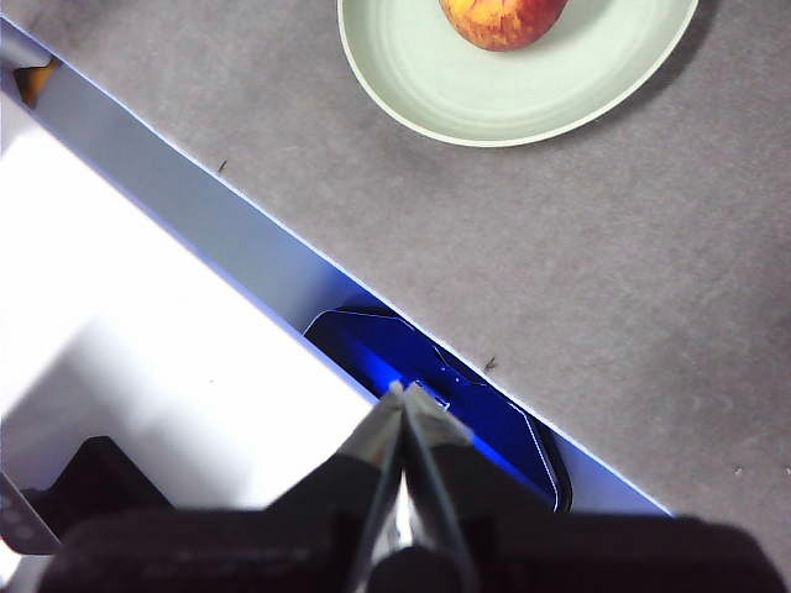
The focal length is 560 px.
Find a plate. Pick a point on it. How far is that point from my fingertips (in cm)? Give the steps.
Where the fingertips would meet: at (404, 402), depth: about 13.4 cm
Plate: at (494, 98), depth: about 32.2 cm
Ahead = object depth - fingertip depth = 32.2 - 13.4 = 18.8 cm
Right of the fingertips: about 5.2 cm
Down from the fingertips: about -13.9 cm
Straight-line distance = sqrt(ahead^2 + right^2 + down^2) = sqrt(18.8^2 + 5.2^2 + (-13.9)^2) = 24.0 cm
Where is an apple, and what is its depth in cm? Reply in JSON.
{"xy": [499, 19], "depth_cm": 28.0}
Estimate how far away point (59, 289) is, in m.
0.416
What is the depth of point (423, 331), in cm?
31.8
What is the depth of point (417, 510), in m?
0.106
